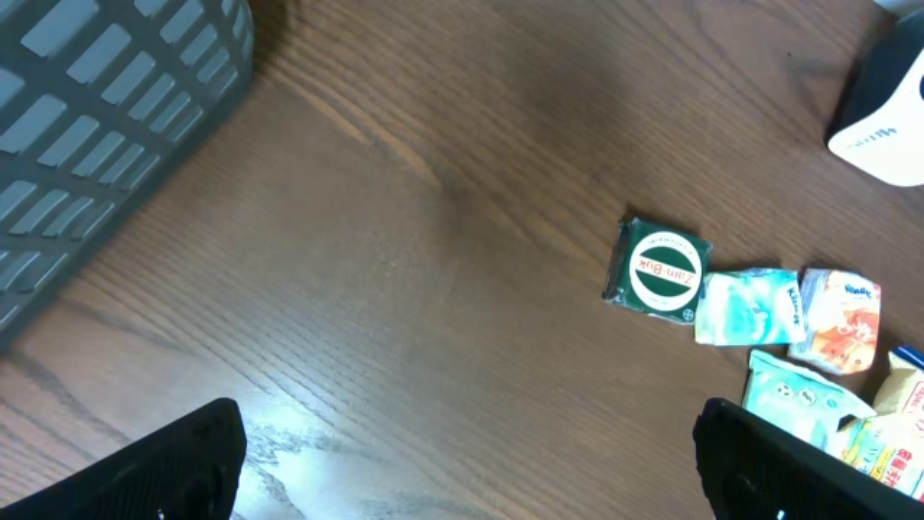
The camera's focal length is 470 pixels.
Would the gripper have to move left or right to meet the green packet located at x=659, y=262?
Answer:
right
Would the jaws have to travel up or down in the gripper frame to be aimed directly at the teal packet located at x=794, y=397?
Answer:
down
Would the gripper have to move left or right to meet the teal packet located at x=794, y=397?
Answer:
right
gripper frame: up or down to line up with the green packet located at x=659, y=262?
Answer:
down
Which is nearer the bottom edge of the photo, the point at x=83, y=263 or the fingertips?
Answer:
The fingertips.
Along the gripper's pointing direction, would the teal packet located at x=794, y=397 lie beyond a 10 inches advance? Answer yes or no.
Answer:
No.
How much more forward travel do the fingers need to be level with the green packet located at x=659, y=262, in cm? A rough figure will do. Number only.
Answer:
23
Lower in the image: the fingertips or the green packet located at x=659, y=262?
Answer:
The fingertips.
